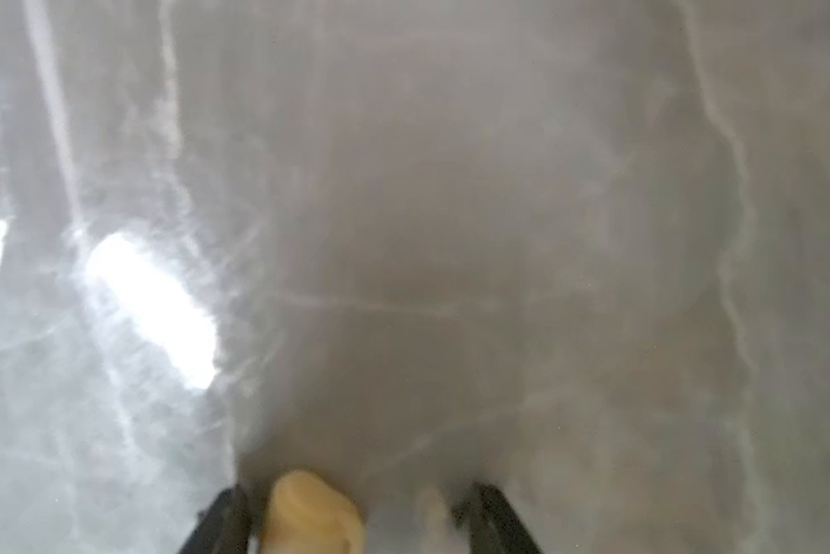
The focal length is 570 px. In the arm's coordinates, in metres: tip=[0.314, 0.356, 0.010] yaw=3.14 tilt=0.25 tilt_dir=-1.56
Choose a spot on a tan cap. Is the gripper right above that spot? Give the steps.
Tan cap: at (307, 539)
Going straight down, the gripper lands at: (355, 522)
Offset right in the image: about -0.008 m
Offset up in the image: about 0.002 m
Image right, in the arm's axes = (cos(yaw), sin(yaw)) = (cos(3.14), sin(3.14)) = (-1.000, 0.002)
Image up, in the arm's axes = (-sin(yaw), cos(yaw)) = (-0.002, -1.000)
Move = offset right * image right + offset up * image up = -0.008 * (-1.000, 0.002) + 0.002 * (-0.002, -1.000) = (0.008, -0.002) m
New position = tip + move = (0.314, 0.356) + (0.008, -0.002) = (0.322, 0.354) m
Length of the move = sqrt(0.008^2 + (-0.002)^2) = 0.008 m
Lined up (within 0.02 m)? 0.008 < 0.02, so yes
